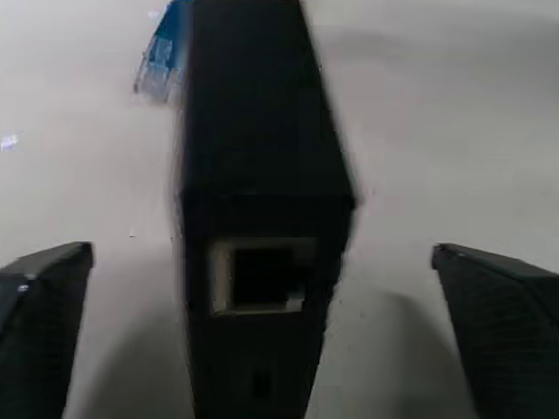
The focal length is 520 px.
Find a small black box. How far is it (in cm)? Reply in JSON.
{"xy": [254, 163], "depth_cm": 6.3}
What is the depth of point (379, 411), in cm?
8.6
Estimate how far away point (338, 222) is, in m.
0.061
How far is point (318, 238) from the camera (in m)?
0.062
